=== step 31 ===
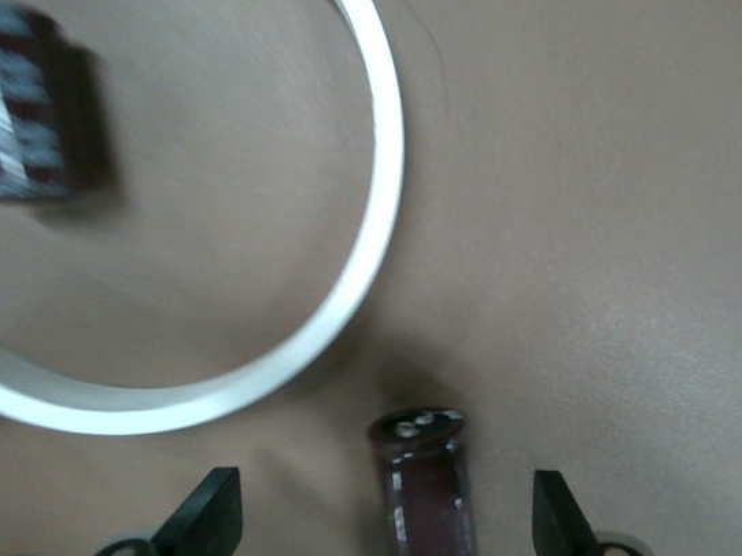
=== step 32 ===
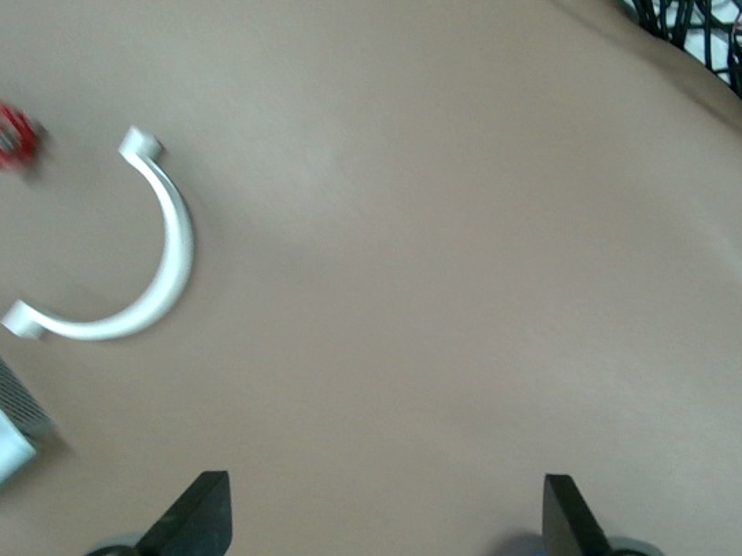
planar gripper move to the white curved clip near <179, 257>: Left 0.19 metres and up 0.07 metres.
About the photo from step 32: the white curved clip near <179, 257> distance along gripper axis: 0.28 metres.
